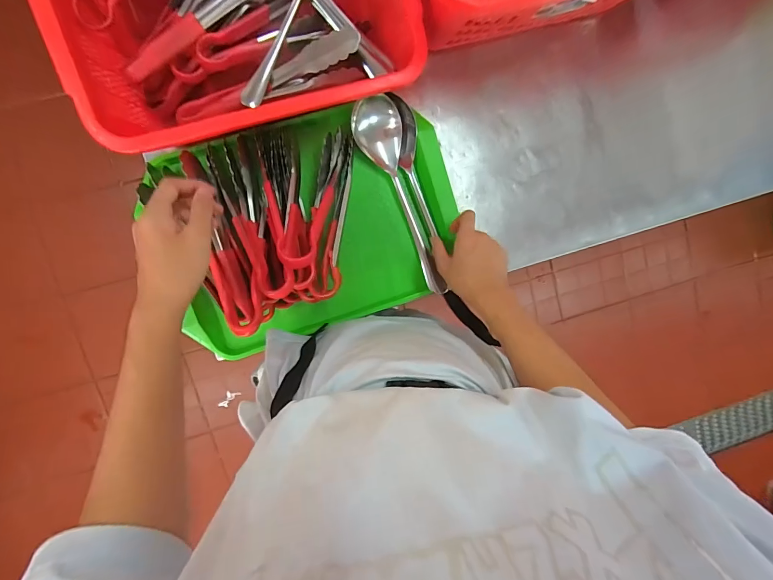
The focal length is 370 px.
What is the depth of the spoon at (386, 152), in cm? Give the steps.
Opposite edges: (391, 97), (430, 290)
Real size across the view ≈ 28.8 cm
Apparent size = sqrt((430 - 391)^2 + (290 - 97)^2) = 197 px
Depth = focal length * real size / apparent size = 370 * 28.8 / 197 = 54.1 cm
